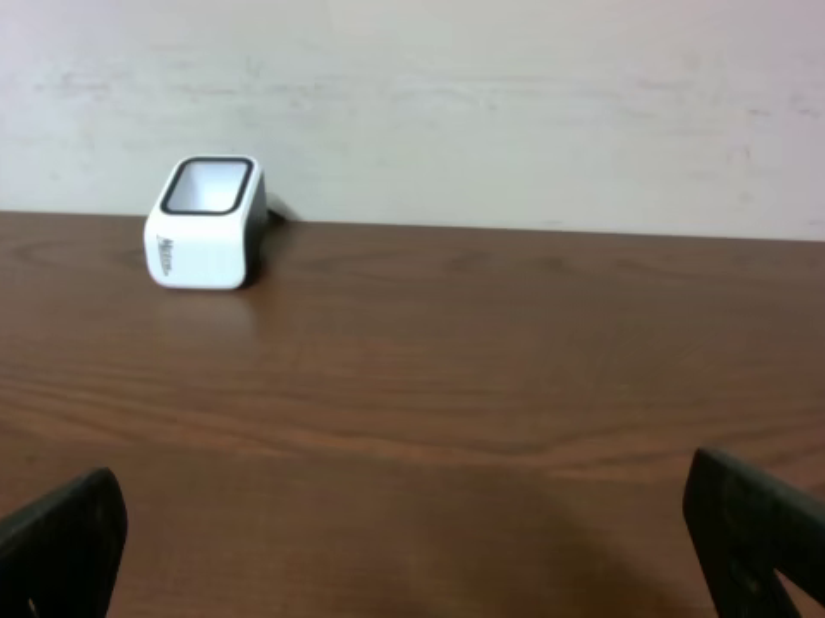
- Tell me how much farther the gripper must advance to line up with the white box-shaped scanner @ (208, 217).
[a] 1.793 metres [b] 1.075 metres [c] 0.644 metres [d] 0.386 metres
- d
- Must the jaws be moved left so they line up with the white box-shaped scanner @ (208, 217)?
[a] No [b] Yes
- b
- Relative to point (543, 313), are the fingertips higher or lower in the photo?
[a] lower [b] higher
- a
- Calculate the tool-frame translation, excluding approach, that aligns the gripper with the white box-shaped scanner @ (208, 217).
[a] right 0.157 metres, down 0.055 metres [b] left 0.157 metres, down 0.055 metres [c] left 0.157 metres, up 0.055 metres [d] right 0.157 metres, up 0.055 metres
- b
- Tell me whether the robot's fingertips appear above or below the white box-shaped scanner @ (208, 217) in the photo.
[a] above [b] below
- b
